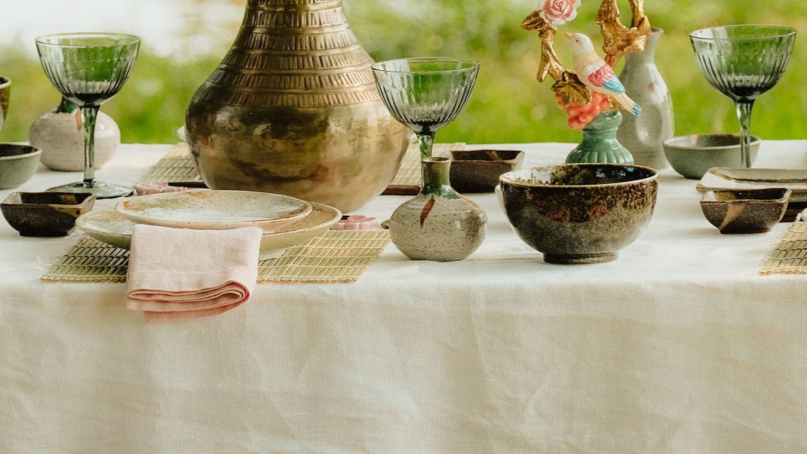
Q1. Need depth of the ceramic dinner plate at pixel (270,241) from the camera. (in meters) Answer in a sentence.
A1. The depth at the ceramic dinner plate at pixel (270,241) is 1.70 m.

